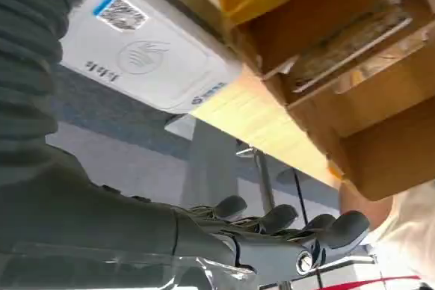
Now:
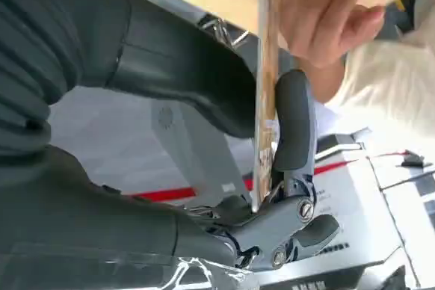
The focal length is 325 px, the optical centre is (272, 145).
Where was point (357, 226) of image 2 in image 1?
out of view
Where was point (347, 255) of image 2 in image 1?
out of view
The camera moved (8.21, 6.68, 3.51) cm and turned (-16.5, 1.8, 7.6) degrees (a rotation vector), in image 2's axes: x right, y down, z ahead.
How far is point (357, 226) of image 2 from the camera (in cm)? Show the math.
Match in image 1: out of view, so can't triangulate
Depth by eye ≈ 510.8 cm
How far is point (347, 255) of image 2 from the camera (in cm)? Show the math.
Match in image 1: out of view, so can't triangulate
Depth by eye ≈ 516.6 cm
